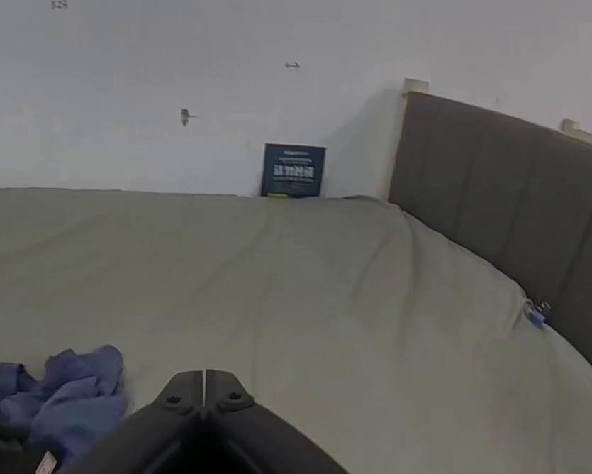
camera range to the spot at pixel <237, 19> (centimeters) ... 90
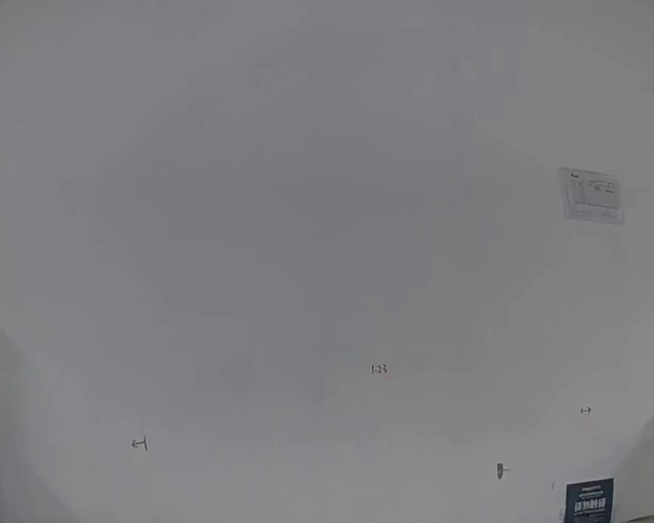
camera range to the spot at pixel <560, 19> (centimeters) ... 131
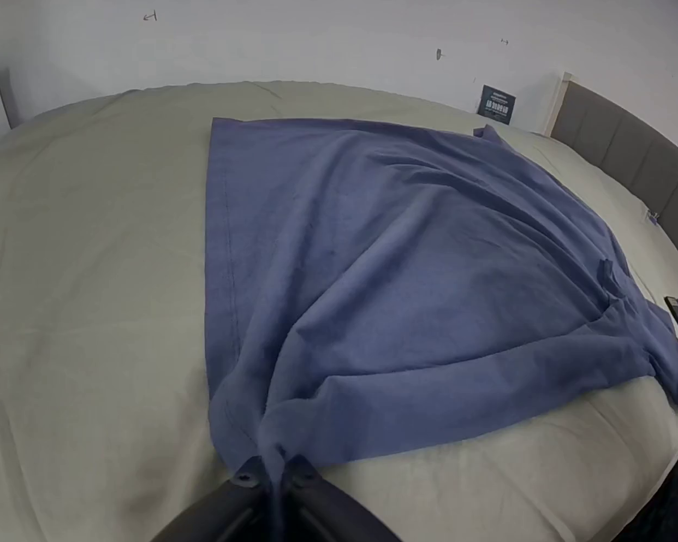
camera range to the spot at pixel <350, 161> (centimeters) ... 35
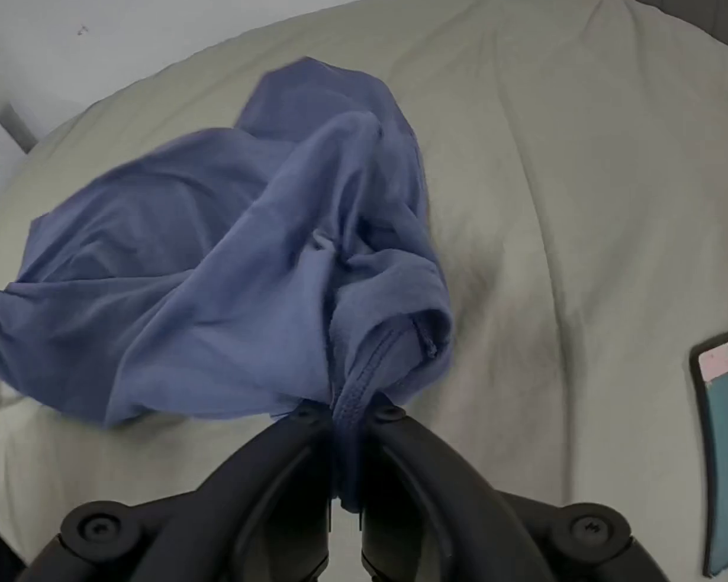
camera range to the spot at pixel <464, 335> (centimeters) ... 19
